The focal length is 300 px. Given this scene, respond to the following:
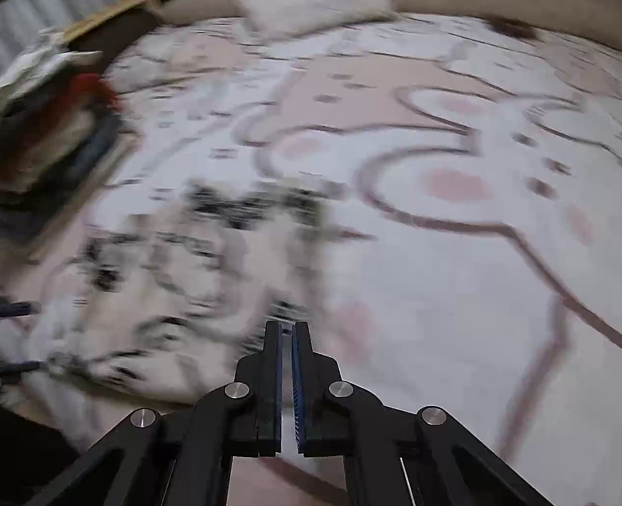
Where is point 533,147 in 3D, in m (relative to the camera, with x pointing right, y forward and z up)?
(0.250, 0.251, 0.115)

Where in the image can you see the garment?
[186, 270]

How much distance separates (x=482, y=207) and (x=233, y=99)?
442 mm

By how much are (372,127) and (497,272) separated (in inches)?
8.51

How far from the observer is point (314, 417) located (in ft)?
0.269

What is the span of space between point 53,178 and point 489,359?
559 mm

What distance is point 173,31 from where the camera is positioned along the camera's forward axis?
762 millimetres

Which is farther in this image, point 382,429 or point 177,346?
point 177,346

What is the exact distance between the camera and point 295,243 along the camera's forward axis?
0.232 m

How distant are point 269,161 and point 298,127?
0.073m

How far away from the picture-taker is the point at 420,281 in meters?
0.198

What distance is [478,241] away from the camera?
0.670 ft

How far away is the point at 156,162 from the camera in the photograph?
1.323 ft

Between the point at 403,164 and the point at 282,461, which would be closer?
the point at 282,461

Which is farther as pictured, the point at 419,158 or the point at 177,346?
the point at 419,158

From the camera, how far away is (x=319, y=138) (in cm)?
32.7

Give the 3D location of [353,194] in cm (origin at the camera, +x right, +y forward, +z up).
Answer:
(3.8, 26.1, 5.2)

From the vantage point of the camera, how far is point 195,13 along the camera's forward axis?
2.515ft
